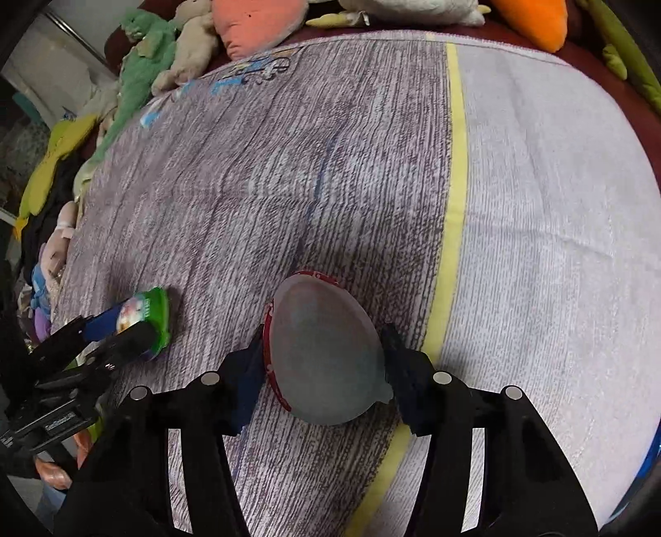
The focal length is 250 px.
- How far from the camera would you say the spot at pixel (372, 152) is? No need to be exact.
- 155 mm
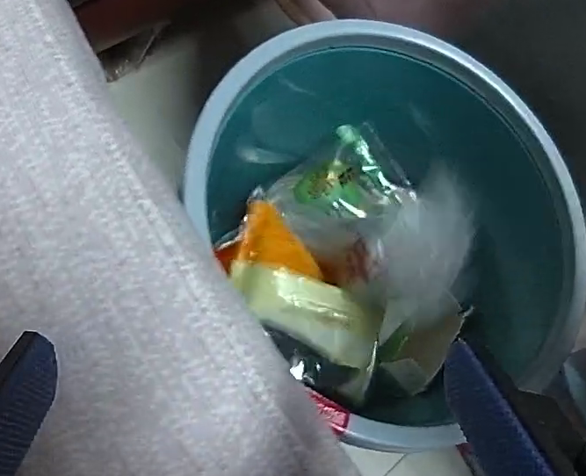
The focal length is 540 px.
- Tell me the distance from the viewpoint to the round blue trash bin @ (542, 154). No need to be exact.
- 307 mm
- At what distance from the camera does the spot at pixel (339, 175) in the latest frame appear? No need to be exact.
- 364 mm
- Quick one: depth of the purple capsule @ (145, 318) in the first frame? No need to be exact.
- 129 mm
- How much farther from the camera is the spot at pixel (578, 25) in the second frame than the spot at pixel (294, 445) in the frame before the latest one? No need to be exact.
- 157 mm
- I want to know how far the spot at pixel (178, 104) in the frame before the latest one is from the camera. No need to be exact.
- 297 mm
